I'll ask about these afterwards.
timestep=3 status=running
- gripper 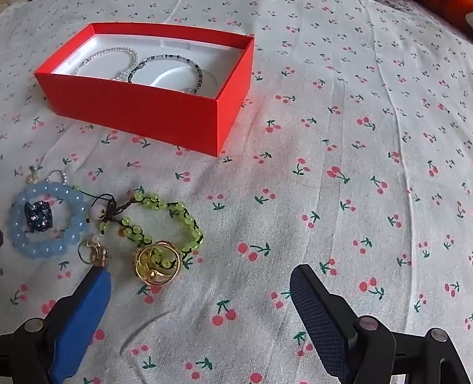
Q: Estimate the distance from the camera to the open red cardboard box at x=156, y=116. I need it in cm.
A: 18.7
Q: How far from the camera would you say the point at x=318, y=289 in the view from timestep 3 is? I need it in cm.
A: 9.1
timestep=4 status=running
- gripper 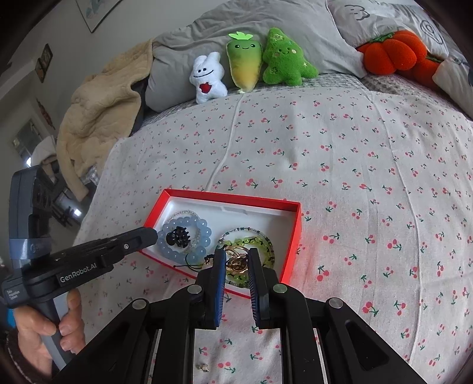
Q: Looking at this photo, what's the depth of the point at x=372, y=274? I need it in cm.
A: 13.9
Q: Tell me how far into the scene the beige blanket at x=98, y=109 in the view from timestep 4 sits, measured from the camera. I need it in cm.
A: 58.5
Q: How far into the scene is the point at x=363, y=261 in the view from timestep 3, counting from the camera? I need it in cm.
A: 15.9
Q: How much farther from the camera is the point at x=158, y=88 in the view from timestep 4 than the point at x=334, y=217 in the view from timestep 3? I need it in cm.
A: 42.0
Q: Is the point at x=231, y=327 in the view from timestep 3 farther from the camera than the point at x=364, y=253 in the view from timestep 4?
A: no
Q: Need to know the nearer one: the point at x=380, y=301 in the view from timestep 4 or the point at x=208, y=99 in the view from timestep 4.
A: point at x=380, y=301 in the view from timestep 4
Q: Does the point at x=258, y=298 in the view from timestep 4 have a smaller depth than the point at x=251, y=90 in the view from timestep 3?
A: yes
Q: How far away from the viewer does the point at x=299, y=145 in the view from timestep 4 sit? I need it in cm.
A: 26.4
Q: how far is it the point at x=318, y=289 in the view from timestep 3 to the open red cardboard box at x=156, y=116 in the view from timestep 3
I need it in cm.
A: 15.8
